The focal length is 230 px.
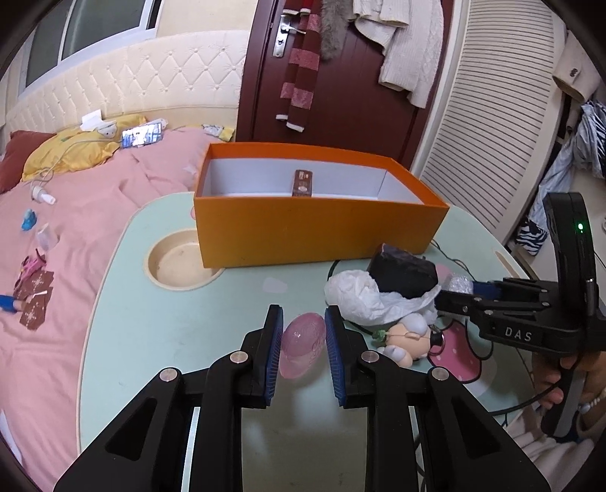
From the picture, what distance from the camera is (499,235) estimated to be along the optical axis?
1.732 feet

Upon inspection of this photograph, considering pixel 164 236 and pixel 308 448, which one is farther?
pixel 164 236

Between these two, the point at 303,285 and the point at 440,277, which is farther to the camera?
the point at 440,277

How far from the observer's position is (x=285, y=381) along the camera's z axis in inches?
5.07

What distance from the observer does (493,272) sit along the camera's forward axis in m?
0.261

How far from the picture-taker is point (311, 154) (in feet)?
0.866

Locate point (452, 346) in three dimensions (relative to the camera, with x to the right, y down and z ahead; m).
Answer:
(0.132, 0.080, 0.161)

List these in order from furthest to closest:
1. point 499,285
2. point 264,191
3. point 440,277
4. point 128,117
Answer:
point 128,117 > point 264,191 > point 440,277 > point 499,285

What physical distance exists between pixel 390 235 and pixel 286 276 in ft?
0.346

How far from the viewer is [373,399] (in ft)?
0.196

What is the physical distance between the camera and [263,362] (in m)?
0.075

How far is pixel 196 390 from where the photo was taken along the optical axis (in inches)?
2.46

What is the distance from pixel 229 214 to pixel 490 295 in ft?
0.787

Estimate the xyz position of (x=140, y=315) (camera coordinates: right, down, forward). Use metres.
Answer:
(-0.119, 0.045, 0.139)

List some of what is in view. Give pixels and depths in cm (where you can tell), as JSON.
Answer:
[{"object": "small brown carton", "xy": [302, 183], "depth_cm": 23.3}, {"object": "mint table", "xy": [151, 321], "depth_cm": 13.8}, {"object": "orange box", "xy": [318, 234], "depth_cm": 18.8}, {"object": "pink translucent egg-shaped shell", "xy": [303, 346], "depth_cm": 12.6}, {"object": "pink bed", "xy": [57, 234]}]

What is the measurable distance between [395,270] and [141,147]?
82.0 centimetres

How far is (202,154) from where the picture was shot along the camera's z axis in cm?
56.8

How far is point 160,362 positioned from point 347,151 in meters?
0.292
